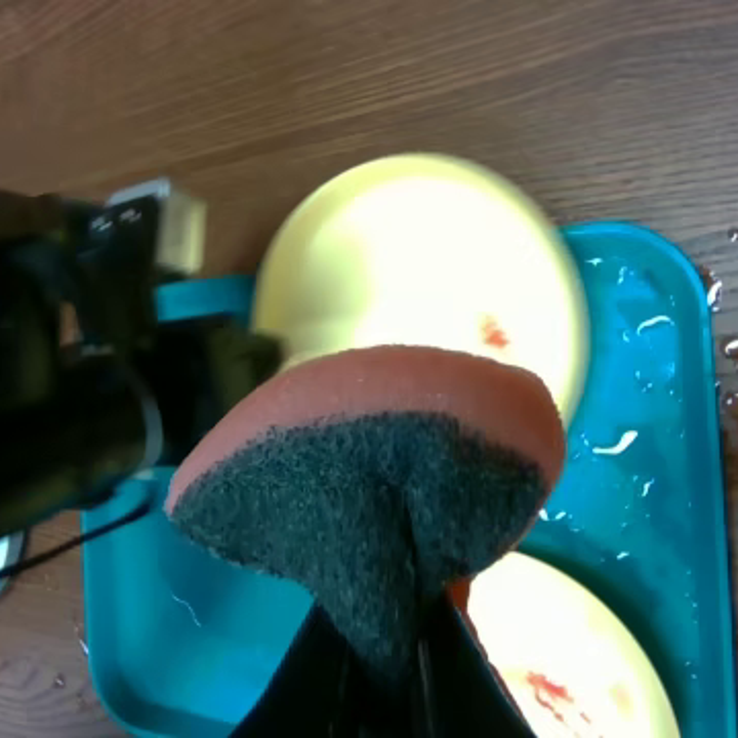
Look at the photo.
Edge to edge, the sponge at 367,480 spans 0.037 m.
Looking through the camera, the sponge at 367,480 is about 0.080 m away.
